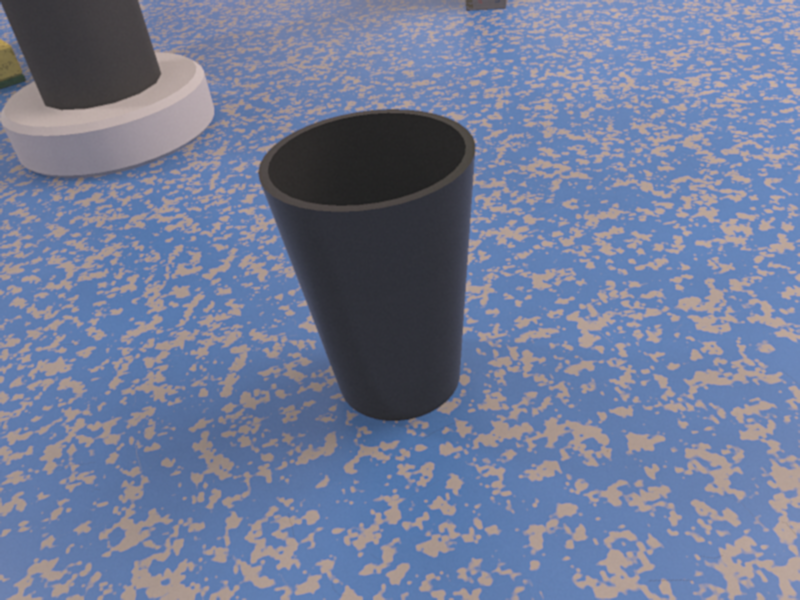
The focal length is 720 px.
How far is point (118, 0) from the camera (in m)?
0.436
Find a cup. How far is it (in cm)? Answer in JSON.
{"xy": [381, 252], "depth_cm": 20.7}
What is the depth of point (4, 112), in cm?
46.3
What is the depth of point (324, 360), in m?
0.293
